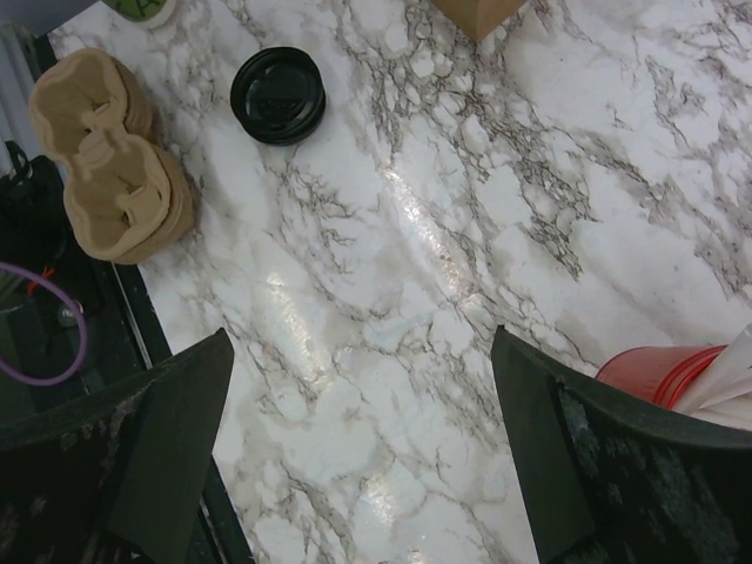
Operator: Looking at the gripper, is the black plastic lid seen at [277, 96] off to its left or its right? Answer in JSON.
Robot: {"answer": "left"}
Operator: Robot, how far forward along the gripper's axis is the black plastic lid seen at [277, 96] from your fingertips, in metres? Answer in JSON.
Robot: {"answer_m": 0.354}
